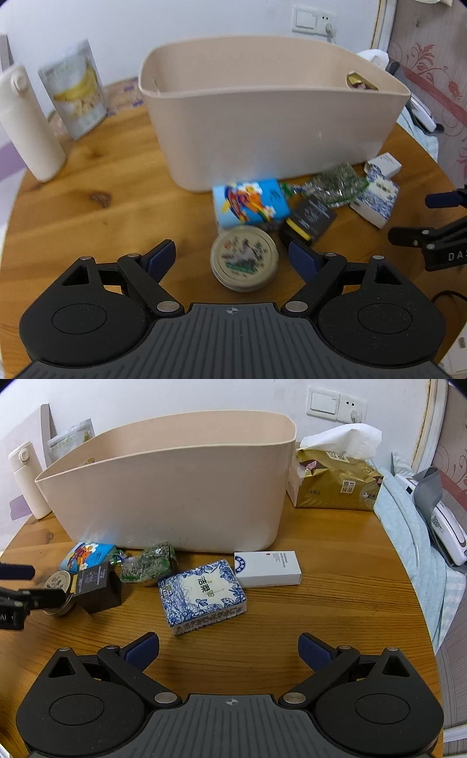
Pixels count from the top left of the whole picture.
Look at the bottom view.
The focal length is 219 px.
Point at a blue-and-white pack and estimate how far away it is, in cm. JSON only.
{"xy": [203, 596], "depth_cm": 16.8}
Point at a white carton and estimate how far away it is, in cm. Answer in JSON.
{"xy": [267, 568], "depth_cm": 19.3}
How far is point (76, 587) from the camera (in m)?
0.167
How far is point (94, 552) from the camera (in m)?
0.209
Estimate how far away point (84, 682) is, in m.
0.055
